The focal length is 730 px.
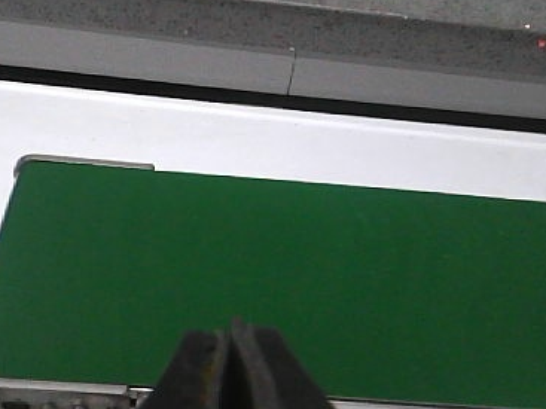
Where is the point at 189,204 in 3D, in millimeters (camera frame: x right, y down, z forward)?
(-47, 0, 409)

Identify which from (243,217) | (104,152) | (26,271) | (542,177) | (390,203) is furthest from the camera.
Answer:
(542,177)

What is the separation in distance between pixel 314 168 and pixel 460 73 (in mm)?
145

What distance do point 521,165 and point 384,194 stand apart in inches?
8.34

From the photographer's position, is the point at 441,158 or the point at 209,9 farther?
the point at 441,158

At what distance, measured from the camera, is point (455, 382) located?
34.6 cm

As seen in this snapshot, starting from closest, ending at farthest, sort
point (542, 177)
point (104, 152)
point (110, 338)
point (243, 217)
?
point (110, 338) → point (243, 217) → point (104, 152) → point (542, 177)

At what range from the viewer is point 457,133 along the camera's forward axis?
24.77 inches

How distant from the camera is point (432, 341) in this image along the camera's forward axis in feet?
1.191

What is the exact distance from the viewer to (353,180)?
56.0 cm

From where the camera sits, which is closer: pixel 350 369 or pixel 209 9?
pixel 350 369

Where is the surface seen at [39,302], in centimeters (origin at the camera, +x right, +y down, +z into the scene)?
(-11.1, 4.7, 34.1)

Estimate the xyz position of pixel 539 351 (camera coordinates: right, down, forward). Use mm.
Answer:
(130, 72, 368)

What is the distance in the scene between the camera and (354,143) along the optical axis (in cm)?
59.7

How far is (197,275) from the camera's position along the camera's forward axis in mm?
371

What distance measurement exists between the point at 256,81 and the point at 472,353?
0.317m

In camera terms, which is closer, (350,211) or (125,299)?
(125,299)

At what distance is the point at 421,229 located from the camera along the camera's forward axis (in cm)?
42.3

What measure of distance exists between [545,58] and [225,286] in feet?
1.174

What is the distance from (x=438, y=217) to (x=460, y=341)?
0.091 metres

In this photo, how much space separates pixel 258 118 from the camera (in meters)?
0.603

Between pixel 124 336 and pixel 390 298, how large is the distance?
0.451ft

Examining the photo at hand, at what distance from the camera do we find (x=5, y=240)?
1.205ft
